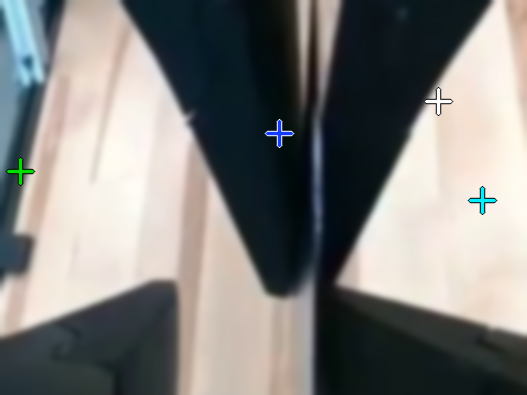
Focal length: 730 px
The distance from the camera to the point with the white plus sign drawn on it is forty-three centimetres.
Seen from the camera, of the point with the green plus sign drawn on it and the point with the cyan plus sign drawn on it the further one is the point with the green plus sign drawn on it.
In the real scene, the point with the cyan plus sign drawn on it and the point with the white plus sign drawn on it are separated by seven centimetres, point to point.
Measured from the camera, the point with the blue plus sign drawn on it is ten centimetres away.
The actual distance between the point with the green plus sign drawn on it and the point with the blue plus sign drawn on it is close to forty-four centimetres.
